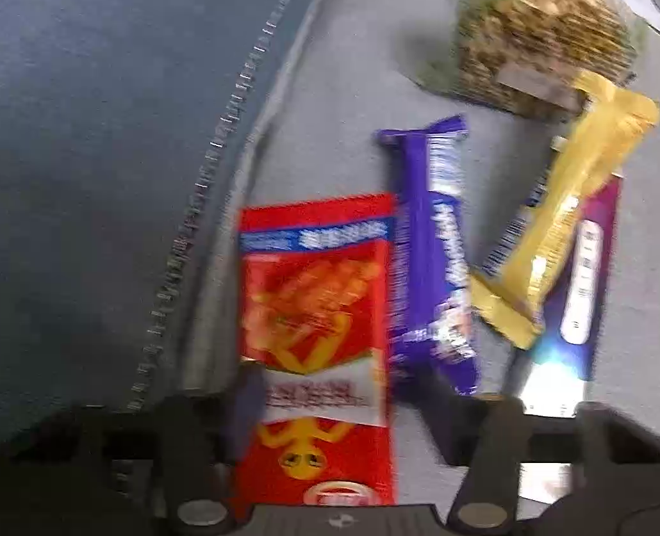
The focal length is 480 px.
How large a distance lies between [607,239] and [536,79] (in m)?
0.08

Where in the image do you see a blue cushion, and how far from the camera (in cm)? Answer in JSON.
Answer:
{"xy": [37, 87], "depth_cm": 7.4}

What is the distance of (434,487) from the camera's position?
155 mm

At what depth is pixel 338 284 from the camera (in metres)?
0.16

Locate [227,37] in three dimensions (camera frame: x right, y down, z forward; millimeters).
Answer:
(-36, -80, 150)

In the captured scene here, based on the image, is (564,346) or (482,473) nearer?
(482,473)

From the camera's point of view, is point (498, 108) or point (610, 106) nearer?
point (610, 106)

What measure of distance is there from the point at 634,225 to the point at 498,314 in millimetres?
91

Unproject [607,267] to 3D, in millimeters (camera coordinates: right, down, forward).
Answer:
(116, 0, 176)

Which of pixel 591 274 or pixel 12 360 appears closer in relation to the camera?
pixel 12 360

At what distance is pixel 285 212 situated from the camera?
0.17 m

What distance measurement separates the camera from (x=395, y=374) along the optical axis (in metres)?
0.15

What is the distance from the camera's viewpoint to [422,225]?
0.550 ft

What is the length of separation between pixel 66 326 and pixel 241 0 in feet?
0.42

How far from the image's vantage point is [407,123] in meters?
0.21

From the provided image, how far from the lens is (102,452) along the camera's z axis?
2.88 inches

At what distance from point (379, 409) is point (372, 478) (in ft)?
0.08

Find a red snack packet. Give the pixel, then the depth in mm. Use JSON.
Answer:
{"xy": [316, 293], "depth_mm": 162}

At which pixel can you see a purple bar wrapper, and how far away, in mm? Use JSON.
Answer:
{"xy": [432, 241], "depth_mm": 166}

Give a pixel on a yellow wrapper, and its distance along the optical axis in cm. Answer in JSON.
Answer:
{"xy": [569, 210], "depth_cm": 16.8}

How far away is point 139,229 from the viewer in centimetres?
12.0
